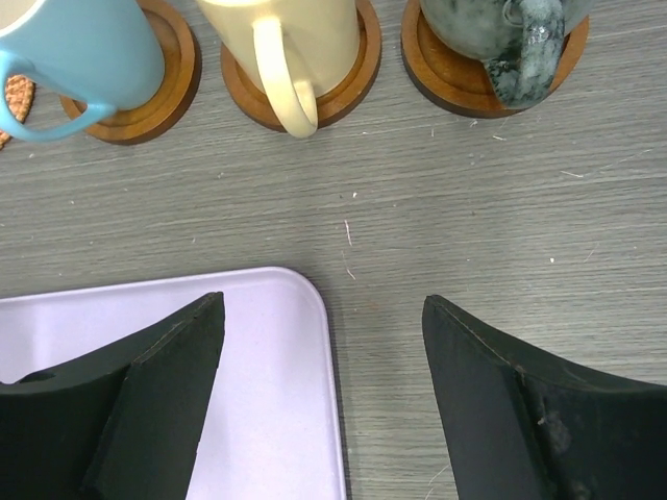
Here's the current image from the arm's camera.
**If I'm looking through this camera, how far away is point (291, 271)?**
257 mm or so.

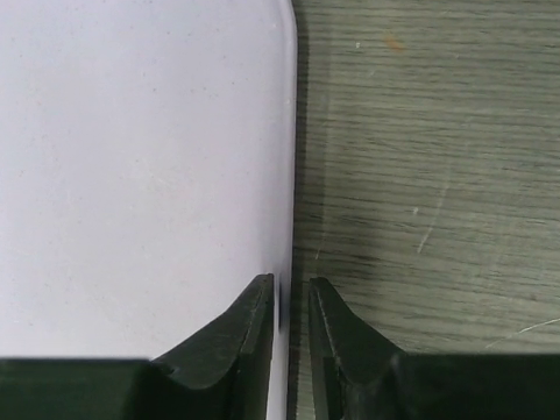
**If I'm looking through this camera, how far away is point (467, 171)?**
137 mm or so.

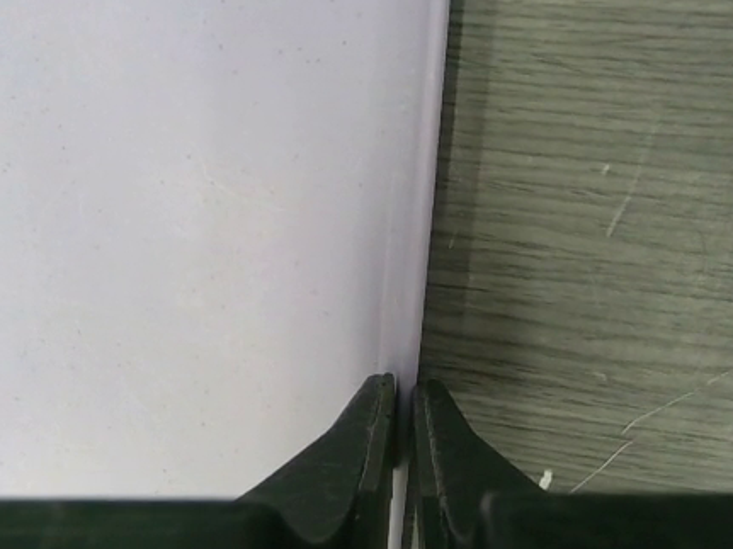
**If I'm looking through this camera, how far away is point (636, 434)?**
142 mm or so.

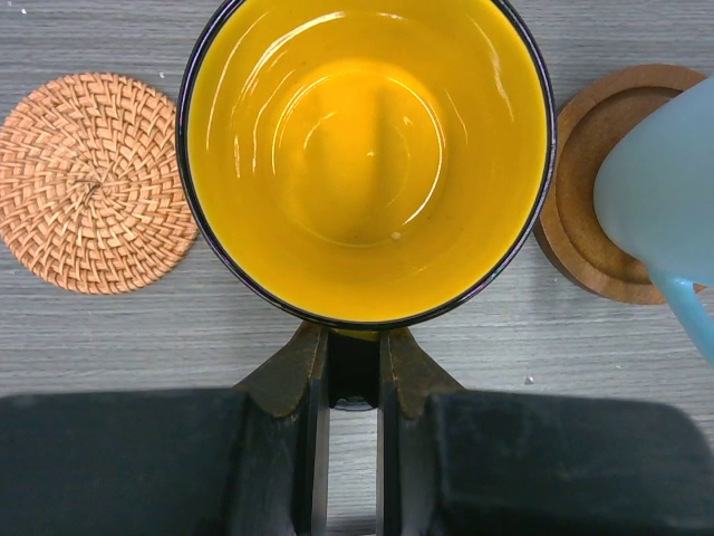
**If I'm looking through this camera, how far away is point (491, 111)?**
113 mm or so.

